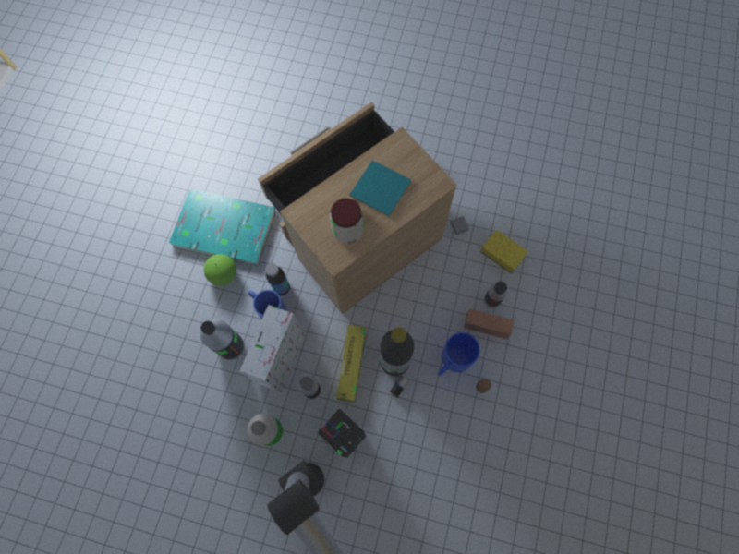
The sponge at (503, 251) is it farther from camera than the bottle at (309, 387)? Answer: Yes
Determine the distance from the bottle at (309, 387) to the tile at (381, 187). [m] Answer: About 0.47 m
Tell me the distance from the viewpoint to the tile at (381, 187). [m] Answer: About 1.22 m
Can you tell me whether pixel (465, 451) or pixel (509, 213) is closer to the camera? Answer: Pixel (465, 451)
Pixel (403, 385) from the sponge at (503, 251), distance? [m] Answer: About 0.44 m
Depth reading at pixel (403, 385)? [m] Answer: About 1.36 m
